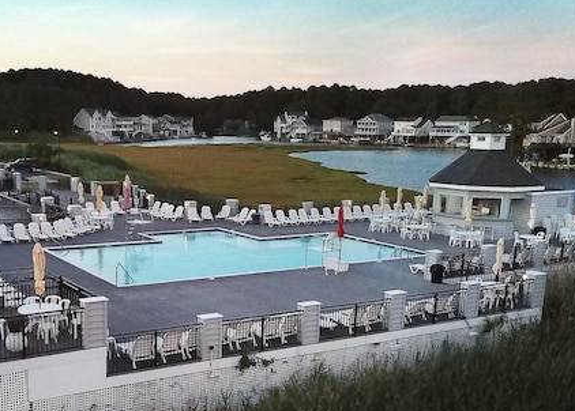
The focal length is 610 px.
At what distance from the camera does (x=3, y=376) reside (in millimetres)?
9694

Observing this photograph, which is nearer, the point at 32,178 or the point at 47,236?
the point at 47,236

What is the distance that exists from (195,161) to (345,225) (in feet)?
159

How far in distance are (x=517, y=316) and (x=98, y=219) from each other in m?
15.6

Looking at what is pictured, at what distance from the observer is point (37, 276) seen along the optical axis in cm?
1202

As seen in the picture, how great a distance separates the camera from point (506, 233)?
26.4m

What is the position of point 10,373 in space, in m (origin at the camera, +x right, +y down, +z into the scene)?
(-4.58, 2.78, 9.74)

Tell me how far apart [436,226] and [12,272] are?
57.4 feet

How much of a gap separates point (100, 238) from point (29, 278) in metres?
6.89

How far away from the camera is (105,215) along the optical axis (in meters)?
24.0

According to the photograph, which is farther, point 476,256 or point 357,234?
point 357,234

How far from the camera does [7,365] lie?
9.68 meters

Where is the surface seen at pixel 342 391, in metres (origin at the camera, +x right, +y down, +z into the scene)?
(1.02, 3.46, 11.44)

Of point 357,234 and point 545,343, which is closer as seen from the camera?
point 545,343

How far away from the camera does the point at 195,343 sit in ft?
38.0

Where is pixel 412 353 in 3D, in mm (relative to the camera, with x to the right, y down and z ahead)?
(2808, 3357, 14110)

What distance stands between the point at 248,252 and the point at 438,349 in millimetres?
8995

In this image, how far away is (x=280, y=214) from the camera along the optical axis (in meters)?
26.9

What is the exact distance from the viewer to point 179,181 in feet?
169

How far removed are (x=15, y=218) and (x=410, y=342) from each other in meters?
17.8

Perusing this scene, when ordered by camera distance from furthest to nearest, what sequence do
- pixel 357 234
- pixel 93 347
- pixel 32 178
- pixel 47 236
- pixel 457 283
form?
pixel 32 178
pixel 357 234
pixel 47 236
pixel 457 283
pixel 93 347

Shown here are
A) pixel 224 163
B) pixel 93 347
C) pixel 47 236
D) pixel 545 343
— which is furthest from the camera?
pixel 224 163

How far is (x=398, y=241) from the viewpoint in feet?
79.7
